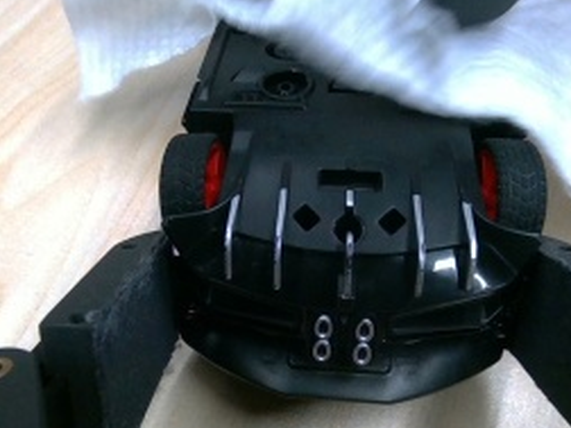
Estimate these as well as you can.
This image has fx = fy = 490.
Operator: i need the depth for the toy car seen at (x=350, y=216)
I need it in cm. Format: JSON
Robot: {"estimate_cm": 7.6}
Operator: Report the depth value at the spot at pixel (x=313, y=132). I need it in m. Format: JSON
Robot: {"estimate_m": 0.086}
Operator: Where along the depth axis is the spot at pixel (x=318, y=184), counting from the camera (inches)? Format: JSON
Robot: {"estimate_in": 3.1}
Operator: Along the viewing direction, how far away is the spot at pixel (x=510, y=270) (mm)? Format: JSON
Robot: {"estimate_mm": 77}
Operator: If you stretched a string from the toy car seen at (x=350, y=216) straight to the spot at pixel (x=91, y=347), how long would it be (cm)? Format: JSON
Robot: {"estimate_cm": 4.1}
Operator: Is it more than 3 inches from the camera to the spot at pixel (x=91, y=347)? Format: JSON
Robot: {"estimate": false}
